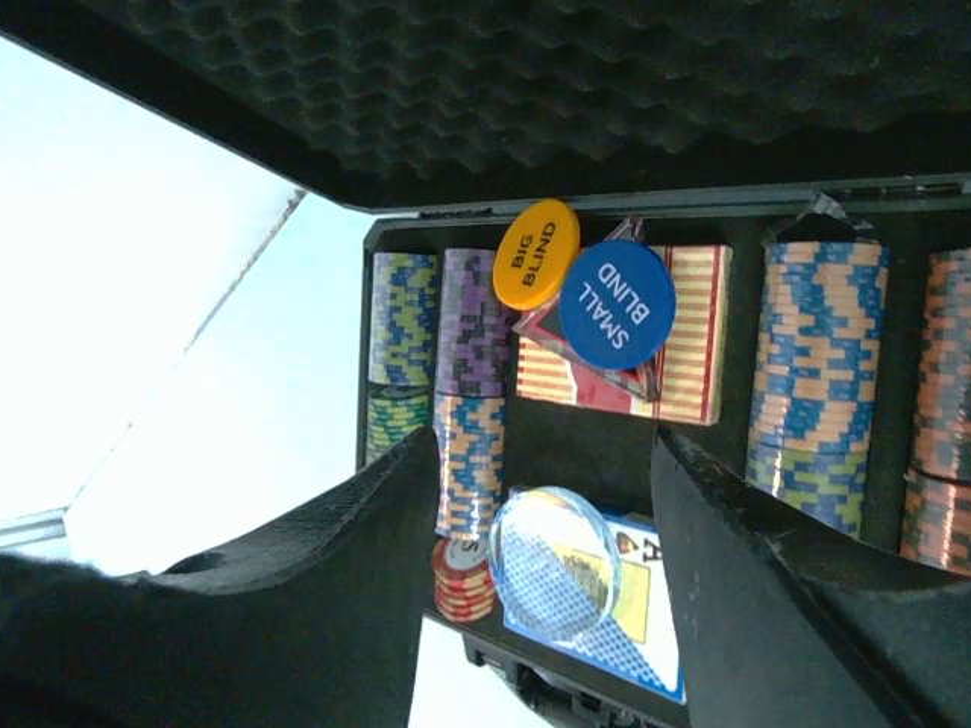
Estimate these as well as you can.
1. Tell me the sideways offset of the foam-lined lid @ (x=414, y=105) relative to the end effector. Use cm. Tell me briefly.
Probably 5.4 cm left.
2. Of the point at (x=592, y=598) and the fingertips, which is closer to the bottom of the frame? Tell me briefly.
The point at (x=592, y=598) is closer to the bottom edge than the fingertips.
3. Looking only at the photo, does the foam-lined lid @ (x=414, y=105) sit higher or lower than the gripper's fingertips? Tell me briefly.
The foam-lined lid @ (x=414, y=105) is higher in the photo.
